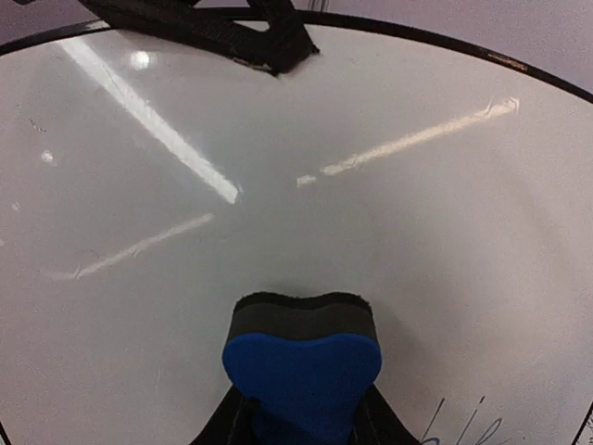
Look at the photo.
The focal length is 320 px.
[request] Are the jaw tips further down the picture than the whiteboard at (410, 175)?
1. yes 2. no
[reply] 1
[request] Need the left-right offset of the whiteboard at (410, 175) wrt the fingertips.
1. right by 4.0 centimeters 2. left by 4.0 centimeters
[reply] 1
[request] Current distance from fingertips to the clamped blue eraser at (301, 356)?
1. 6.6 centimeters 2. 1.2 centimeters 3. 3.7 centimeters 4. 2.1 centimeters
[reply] 3
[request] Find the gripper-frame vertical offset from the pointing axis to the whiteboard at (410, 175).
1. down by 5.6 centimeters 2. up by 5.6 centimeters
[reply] 2
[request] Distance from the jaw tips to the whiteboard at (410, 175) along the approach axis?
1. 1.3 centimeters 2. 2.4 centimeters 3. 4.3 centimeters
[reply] 3
